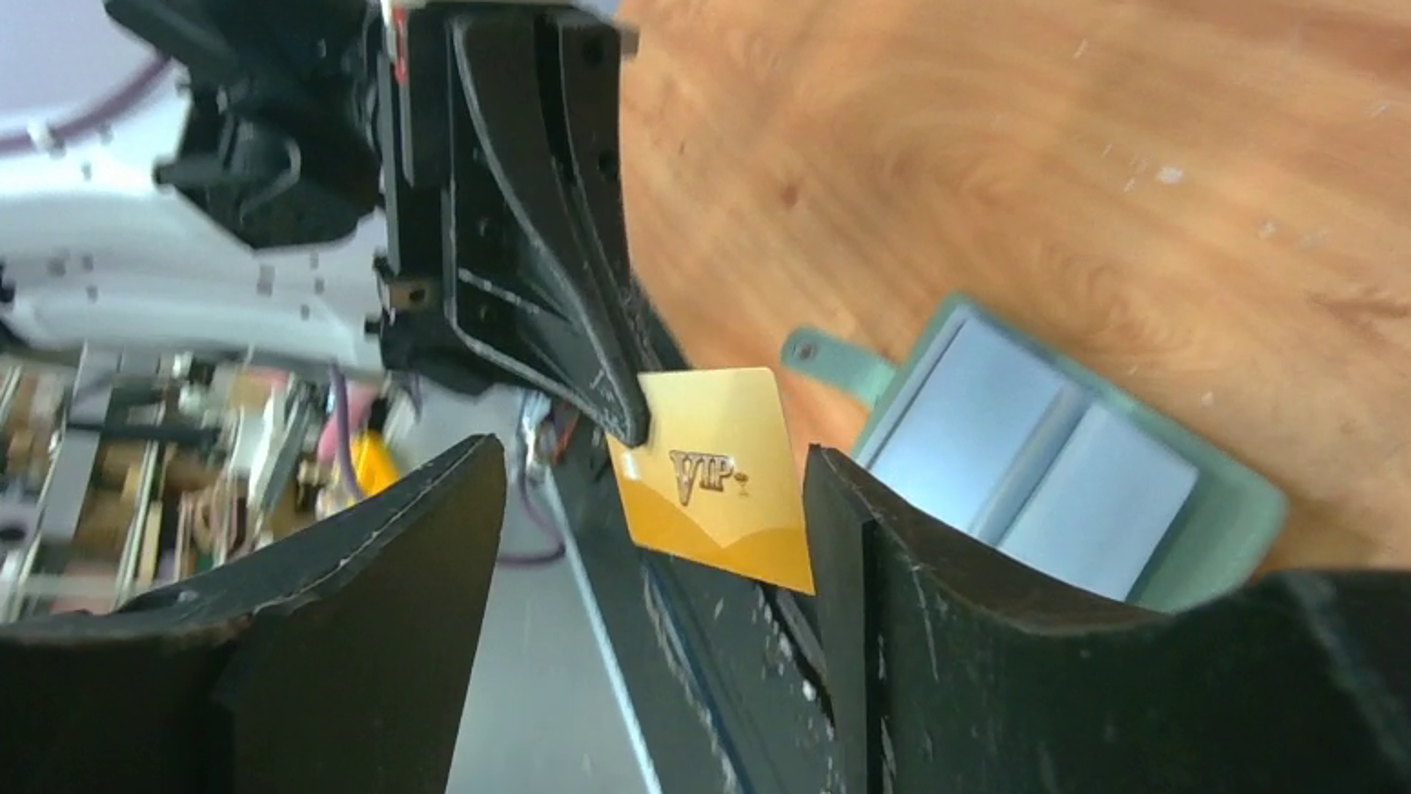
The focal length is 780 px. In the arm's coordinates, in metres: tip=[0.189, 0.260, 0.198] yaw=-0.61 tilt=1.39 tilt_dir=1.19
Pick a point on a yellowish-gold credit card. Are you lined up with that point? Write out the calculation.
Yellowish-gold credit card: at (709, 479)
Going straight down, the gripper lands at: (1074, 546)
Offset right in the image ≈ -0.035 m
Offset up in the image ≈ 0.011 m
Image right, in the arm's axes = (cos(yaw), sin(yaw)) = (cos(-0.61), sin(-0.61)) = (0.820, -0.573)
Image up, in the arm's axes = (-sin(yaw), cos(yaw)) = (0.573, 0.820)
Move = offset right × image right + offset up × image up = -0.035 × (0.820, -0.573) + 0.011 × (0.573, 0.820) = (-0.022, 0.029) m
Target = tip + move = (0.189, 0.260) + (-0.022, 0.029) = (0.167, 0.289) m
Distance to move = √((-0.022)² + 0.029²) = 0.036 m
Lined up (within 0.02 m)? 0.036 ≥ 0.02, so no
